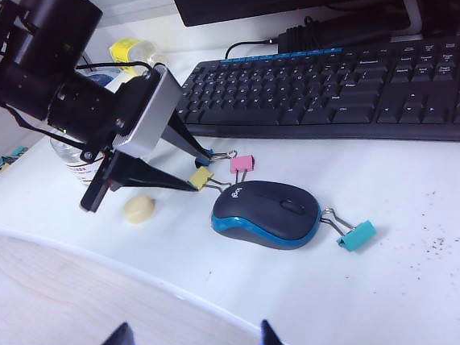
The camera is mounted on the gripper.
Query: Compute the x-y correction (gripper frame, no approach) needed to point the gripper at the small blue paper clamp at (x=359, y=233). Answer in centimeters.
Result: 10.1 right; 9.4 down
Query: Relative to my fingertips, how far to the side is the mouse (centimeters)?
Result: 3.8 right
